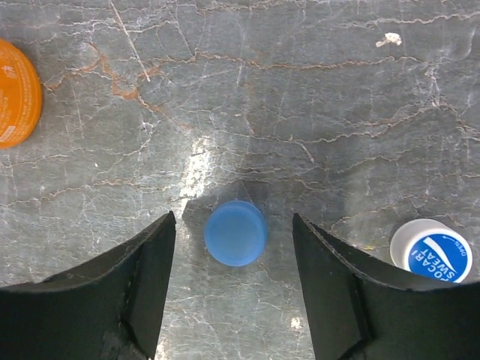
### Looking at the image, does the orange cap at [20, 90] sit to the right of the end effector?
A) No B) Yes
A)

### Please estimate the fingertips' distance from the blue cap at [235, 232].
6mm

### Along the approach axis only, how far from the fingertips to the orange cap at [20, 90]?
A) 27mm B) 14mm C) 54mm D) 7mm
C)

